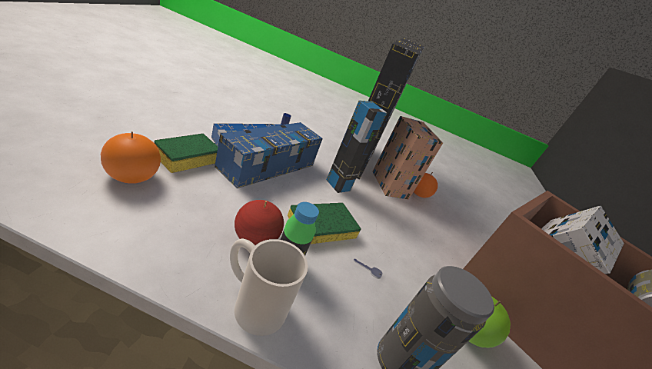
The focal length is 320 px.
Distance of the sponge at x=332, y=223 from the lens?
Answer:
about 55 centimeters
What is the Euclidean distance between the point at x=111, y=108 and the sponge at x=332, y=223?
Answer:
about 51 centimeters
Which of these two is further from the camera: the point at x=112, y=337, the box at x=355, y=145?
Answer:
the point at x=112, y=337
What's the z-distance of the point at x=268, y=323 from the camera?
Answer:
about 36 centimeters
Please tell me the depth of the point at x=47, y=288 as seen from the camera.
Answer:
about 108 centimeters
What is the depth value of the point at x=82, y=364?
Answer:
about 95 centimeters
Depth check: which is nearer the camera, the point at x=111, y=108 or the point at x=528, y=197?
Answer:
the point at x=111, y=108
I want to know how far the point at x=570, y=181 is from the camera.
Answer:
about 103 centimeters
